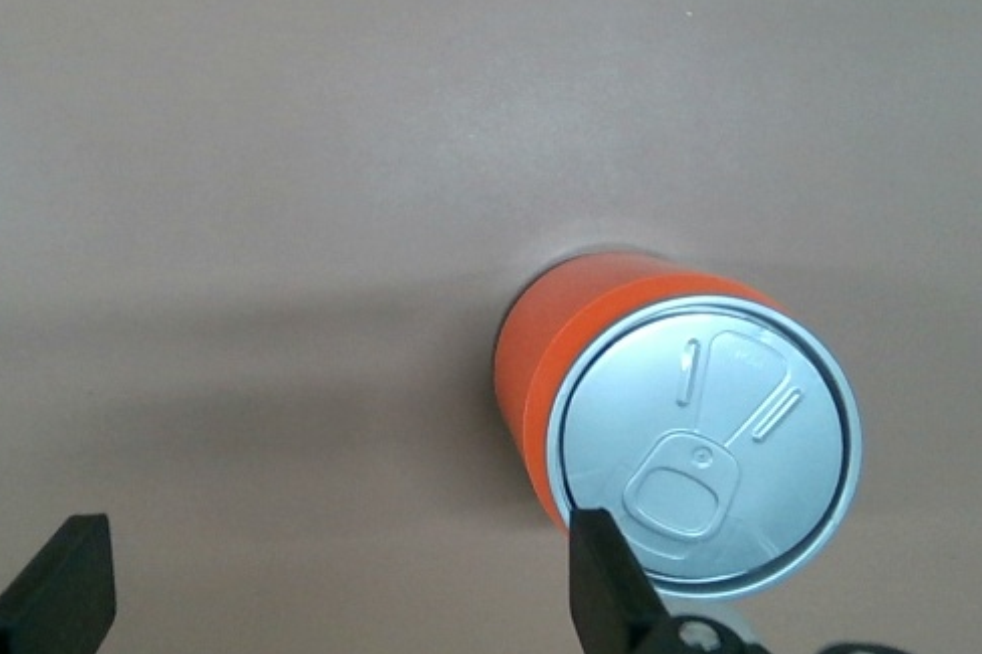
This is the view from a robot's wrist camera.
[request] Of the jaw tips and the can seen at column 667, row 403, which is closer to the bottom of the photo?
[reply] the jaw tips
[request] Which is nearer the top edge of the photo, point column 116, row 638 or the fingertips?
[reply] the fingertips
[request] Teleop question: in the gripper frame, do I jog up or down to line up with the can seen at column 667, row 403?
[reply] down
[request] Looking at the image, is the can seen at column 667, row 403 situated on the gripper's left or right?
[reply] right
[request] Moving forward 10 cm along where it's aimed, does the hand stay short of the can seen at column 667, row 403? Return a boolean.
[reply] true
